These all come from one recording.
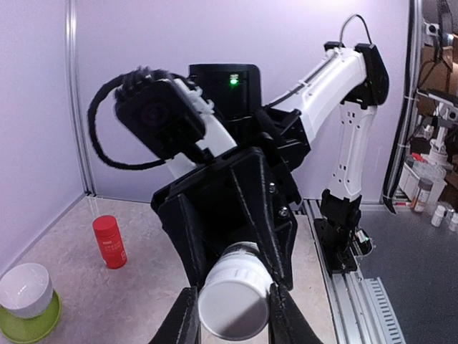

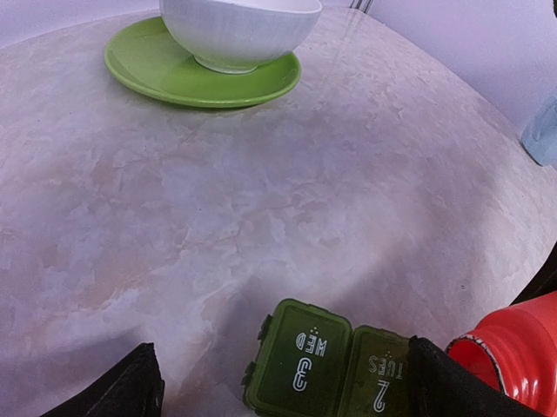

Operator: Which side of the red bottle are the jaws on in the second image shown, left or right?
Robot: left
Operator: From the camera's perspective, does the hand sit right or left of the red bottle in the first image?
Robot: right
